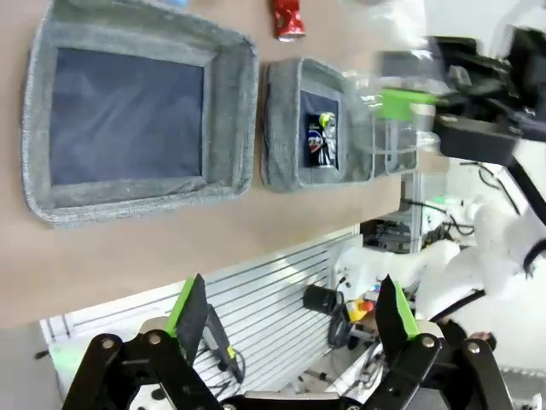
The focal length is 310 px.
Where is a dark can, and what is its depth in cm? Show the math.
Position in the image: (321, 124)
Edge pixels: (321, 113), (322, 166)
Apparent size = √((322 - 321)² + (166 - 113)²) = 53 px
Actual size ≈ 10.5 cm
Distance from the camera = focal length · actual size / apparent size = 310 · 10.5 / 53 = 61.4 cm
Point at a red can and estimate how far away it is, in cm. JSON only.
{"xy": [291, 29], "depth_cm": 49.0}
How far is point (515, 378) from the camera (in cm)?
230.4
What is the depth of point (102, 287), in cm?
33.8
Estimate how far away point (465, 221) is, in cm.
172.7
